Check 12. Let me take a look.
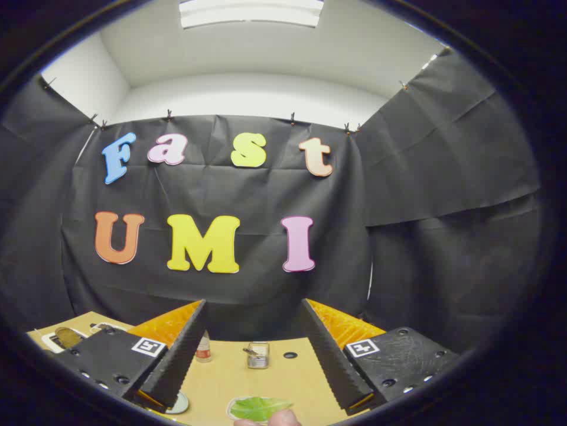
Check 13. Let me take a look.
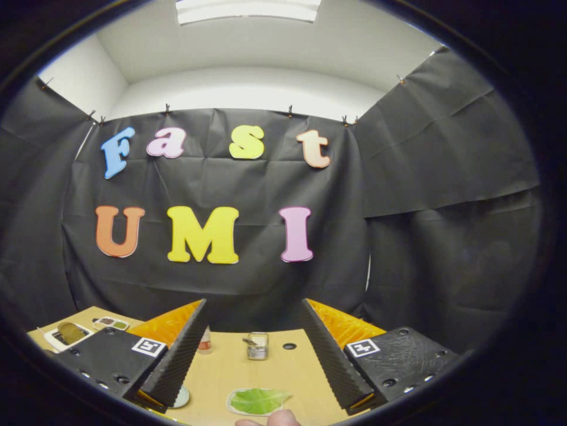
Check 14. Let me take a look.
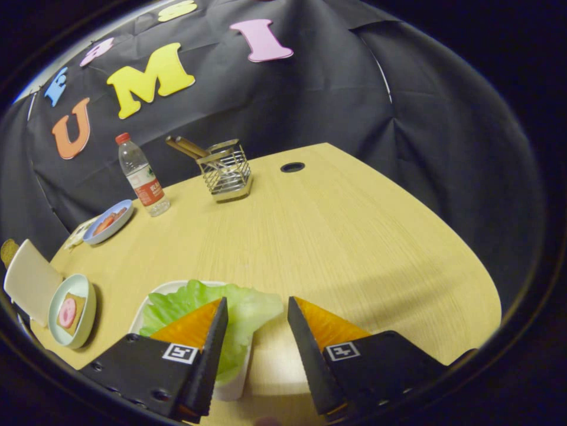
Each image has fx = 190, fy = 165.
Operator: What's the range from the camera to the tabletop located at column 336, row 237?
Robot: Around 22.3 cm.
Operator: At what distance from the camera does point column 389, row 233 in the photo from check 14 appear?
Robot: Estimated at 20.6 cm.
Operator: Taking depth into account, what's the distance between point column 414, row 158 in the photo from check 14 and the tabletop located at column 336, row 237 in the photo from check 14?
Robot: I'd say 61.2 cm.
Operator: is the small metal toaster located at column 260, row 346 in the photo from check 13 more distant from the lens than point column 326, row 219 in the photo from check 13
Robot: no
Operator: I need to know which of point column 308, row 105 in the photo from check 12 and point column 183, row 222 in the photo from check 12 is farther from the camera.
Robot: The farther one is point column 308, row 105 in the photo from check 12.
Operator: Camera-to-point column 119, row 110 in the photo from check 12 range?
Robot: It's roughly 85.3 cm from the lens.
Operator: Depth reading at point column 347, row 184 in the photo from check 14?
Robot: Point column 347, row 184 in the photo from check 14 sits about 32.2 cm away.
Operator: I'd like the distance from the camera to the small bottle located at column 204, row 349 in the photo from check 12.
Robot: About 42.4 cm.
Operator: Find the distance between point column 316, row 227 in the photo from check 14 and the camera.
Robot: 24.6 cm.
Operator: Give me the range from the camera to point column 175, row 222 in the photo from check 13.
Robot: About 82.6 cm from the camera.
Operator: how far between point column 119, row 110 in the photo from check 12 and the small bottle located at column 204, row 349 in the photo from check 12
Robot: The distance is about 188.4 cm.
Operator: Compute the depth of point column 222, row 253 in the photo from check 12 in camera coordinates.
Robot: Around 84.7 cm.
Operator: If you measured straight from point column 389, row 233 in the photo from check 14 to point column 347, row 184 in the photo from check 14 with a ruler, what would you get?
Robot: Somewhere around 14.5 cm.
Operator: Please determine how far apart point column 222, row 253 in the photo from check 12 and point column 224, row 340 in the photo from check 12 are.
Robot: About 54.1 cm apart.
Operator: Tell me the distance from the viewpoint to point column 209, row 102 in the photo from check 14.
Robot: 52.8 cm, roughly.
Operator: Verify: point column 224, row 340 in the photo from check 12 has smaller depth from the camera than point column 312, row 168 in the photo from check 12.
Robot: yes
